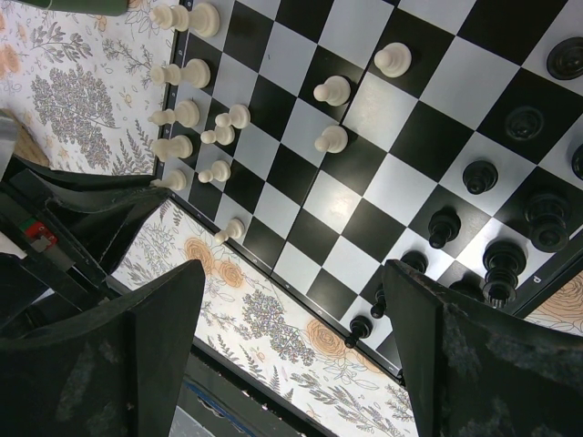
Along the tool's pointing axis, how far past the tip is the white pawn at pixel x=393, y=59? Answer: 83 mm
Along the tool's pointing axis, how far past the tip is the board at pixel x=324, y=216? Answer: 74 mm
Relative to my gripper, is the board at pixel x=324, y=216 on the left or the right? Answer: right
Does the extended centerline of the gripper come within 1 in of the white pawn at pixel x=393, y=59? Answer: nope
